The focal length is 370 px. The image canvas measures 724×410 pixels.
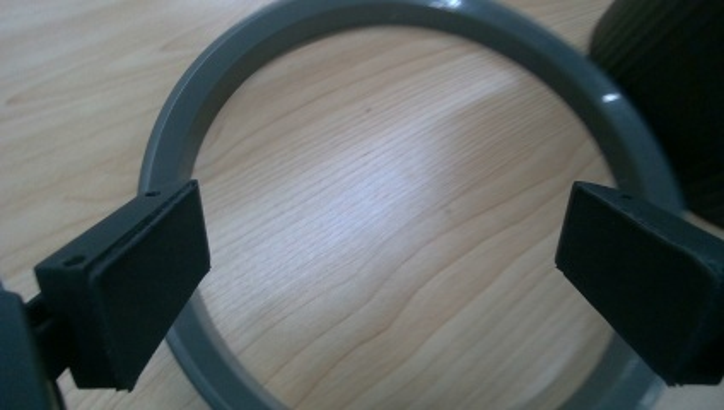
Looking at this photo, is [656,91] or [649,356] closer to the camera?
[649,356]

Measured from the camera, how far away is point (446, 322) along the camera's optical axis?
0.559ft

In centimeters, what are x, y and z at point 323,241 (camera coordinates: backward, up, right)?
(-17.6, -1.7, -1.8)

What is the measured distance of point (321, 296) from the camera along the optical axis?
16.8 centimetres

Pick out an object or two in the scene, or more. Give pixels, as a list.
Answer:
- grey plastic ring [171,128]

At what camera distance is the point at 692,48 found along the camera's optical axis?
0.561ft

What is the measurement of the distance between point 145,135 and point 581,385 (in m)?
0.239

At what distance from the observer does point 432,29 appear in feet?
0.758

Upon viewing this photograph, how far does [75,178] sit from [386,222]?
148 millimetres

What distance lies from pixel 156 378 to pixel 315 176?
0.110m

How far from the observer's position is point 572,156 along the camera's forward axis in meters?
0.211

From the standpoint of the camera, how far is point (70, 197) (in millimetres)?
169

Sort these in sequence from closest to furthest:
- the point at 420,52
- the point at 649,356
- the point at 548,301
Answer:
1. the point at 649,356
2. the point at 548,301
3. the point at 420,52

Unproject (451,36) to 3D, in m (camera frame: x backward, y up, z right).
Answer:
(-0.231, 0.105, 0.056)

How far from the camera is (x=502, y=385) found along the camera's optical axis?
164 millimetres

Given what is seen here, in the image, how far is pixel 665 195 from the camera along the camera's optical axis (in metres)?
0.187

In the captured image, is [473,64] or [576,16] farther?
[576,16]

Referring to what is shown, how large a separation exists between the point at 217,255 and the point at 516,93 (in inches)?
7.48
